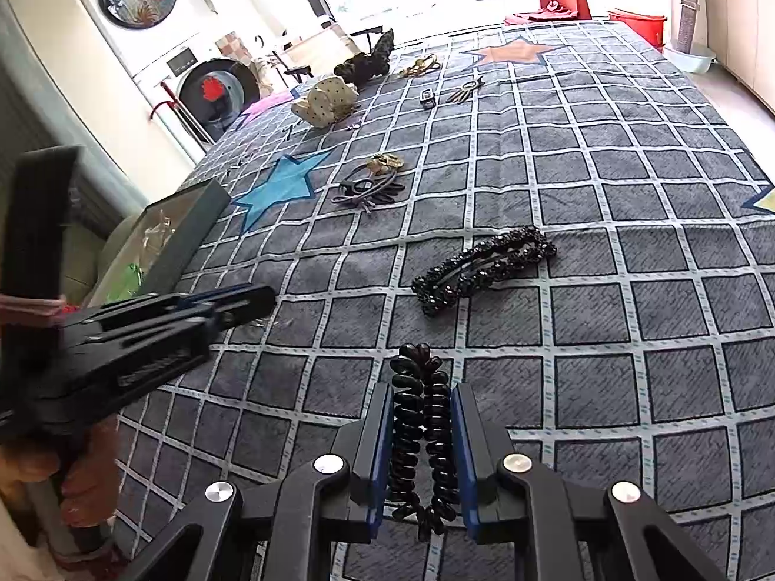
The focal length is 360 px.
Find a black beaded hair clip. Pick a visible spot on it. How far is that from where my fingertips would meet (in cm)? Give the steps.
Where the fingertips would meet: at (422, 405), depth ≈ 12.9 cm
Black beaded hair clip: at (482, 268), depth ≈ 19.1 cm
Forward = object depth − fingertip depth = 19.1 − 12.9 = 6.2 cm
Right of the fingertips ≈ 3.3 cm
Down from the fingertips ≈ -5.6 cm
Total distance = √(forward² + right² + down²) = √(6.2² + 3.3² + (-5.6)²) = 9.0 cm
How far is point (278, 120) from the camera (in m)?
0.494
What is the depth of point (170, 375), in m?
0.111
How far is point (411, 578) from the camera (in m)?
0.118
